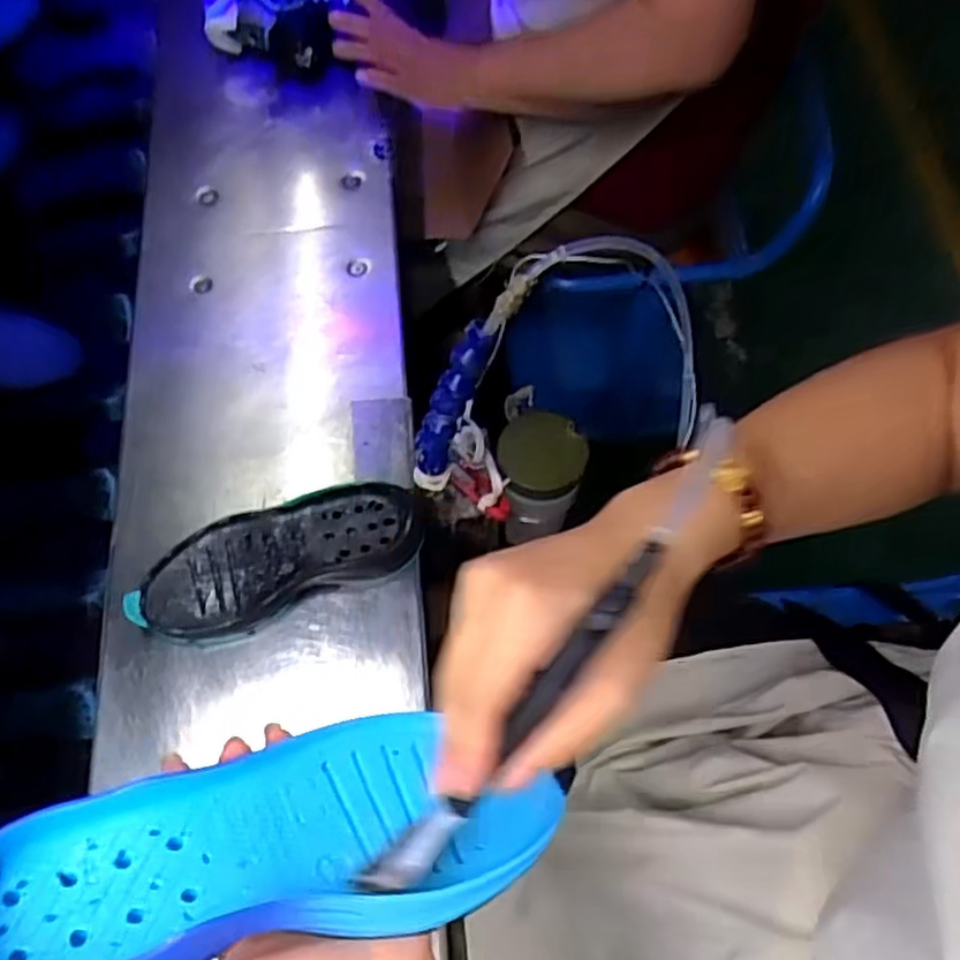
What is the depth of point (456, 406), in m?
0.55
